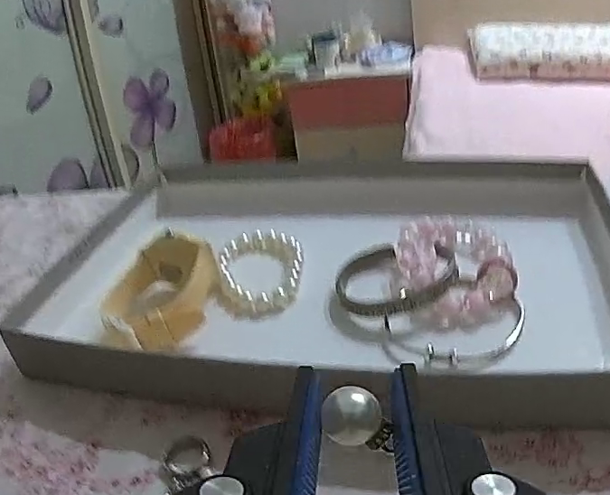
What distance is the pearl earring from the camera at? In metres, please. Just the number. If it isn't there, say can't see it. 0.12
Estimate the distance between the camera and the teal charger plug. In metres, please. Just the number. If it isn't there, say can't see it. can't see it
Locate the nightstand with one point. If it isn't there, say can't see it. column 350, row 109
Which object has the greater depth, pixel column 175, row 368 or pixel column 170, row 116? pixel column 170, row 116
